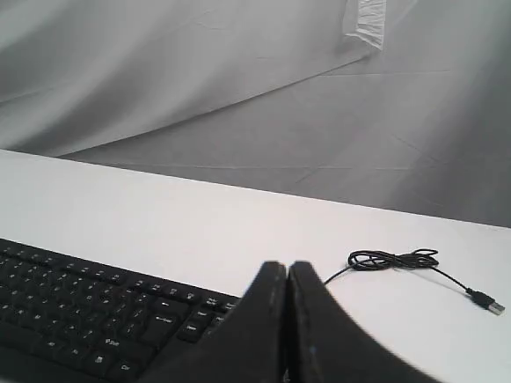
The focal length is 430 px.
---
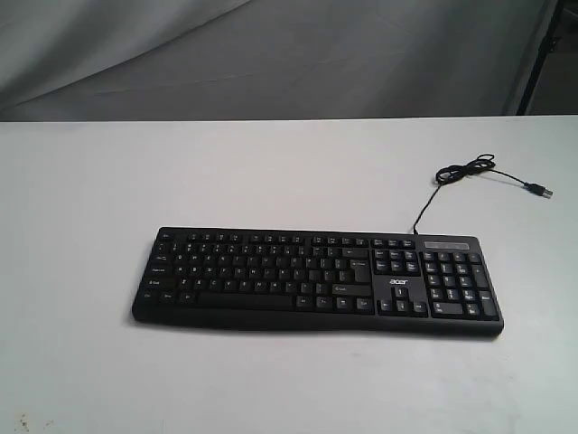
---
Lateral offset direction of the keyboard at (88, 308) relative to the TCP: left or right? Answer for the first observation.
left
